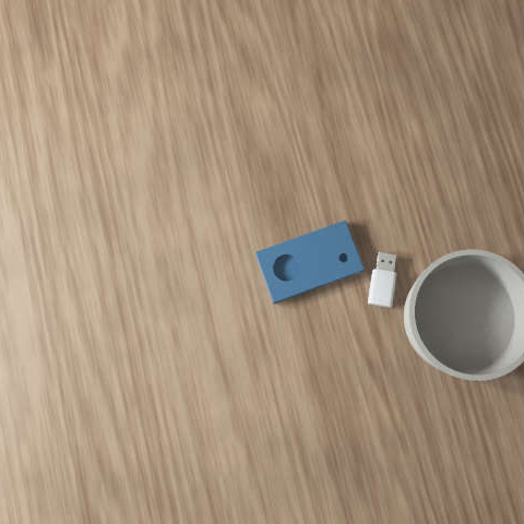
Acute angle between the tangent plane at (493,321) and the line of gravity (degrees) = 90 deg
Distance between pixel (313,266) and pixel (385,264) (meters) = 0.048 m
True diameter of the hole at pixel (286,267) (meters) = 0.018 m
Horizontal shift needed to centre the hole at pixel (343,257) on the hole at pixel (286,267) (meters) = 0.038 m
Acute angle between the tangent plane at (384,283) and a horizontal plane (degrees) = 0 deg
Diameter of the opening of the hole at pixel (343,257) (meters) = 0.006 m
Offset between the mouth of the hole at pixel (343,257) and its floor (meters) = 0.003 m
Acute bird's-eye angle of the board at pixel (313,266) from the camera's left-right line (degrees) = 20 deg
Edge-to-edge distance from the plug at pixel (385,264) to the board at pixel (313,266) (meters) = 0.006 m
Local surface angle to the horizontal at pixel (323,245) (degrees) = 0 deg
